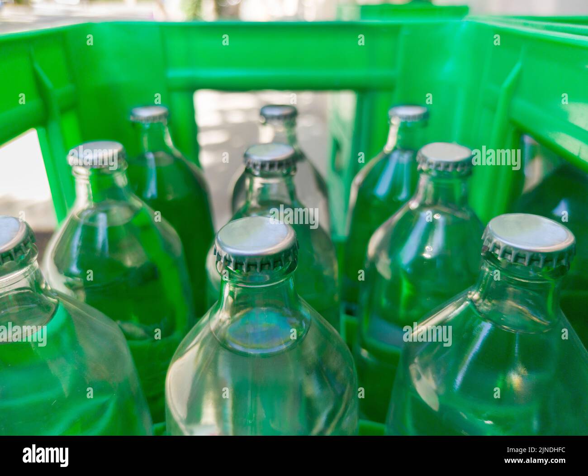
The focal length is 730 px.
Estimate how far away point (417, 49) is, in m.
0.427
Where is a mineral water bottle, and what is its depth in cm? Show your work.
Location: (123, 263)
Edge pixels: (80, 145), (163, 418)
Apparent span = sqrt((163 - 80)^2 + (418 - 145)^2) = 285 px
True span: about 13.7 cm
Depth = focal length * true span / apparent span = 730 * 13.7 / 285 = 35.1 cm
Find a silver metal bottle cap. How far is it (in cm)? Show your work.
Location: (529, 240)
Edge pixels: (484, 233), (575, 248)
Apparent span = sqrt((575 - 484)^2 + (248 - 233)^2) = 92 px
True span: about 3.4 cm
Depth = focal length * true span / apparent span = 730 * 3.4 / 92 = 27.0 cm
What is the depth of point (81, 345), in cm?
29.6
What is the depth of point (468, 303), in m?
0.296
